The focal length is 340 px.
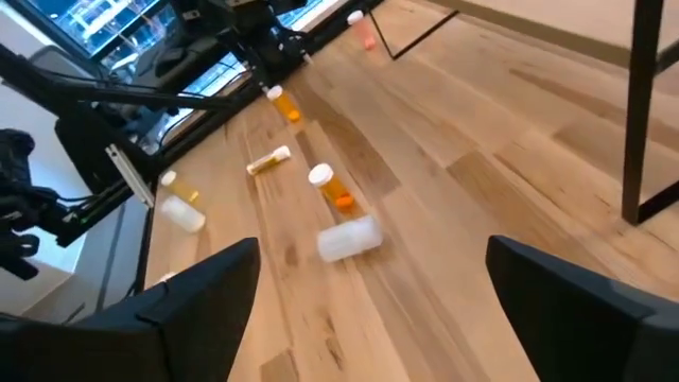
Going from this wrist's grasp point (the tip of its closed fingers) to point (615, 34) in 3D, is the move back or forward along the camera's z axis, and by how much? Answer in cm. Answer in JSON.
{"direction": "forward", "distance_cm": 5.8}

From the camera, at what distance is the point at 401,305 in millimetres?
307

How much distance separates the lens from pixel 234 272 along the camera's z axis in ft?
0.283

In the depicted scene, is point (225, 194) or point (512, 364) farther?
point (225, 194)

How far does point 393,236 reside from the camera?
1.156ft

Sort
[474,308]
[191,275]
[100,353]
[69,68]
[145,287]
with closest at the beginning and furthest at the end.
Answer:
[100,353] < [191,275] < [474,308] < [145,287] < [69,68]

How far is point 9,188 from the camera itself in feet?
2.170

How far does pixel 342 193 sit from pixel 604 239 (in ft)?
0.794

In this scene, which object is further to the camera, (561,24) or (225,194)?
(225,194)

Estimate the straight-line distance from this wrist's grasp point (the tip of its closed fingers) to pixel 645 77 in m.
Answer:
0.155

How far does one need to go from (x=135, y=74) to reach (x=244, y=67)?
65.2 centimetres

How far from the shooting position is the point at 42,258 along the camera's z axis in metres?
2.617

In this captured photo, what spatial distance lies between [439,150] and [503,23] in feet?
0.568

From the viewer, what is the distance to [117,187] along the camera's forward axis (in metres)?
0.772

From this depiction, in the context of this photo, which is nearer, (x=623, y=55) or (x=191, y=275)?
(x=191, y=275)

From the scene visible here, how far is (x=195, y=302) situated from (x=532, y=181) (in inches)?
12.63

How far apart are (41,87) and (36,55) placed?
92.99 inches

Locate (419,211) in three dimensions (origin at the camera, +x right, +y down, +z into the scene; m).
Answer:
(0.076, 0.021, 0.354)

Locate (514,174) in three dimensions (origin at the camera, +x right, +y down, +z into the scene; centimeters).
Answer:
(16.1, -1.7, 32.9)

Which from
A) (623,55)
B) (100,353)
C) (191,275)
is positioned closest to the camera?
(100,353)

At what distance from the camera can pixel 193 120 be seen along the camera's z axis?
775mm

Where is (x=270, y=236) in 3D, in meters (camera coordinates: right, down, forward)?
(-0.098, 0.057, 0.441)

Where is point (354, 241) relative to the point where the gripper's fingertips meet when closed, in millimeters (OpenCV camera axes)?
(-2, 30, 226)

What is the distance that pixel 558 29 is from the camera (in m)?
0.189

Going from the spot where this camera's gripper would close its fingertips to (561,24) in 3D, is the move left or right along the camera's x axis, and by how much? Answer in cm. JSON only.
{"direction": "right", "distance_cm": 10.9}

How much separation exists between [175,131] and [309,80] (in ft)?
1.190

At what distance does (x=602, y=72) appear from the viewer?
1.136ft
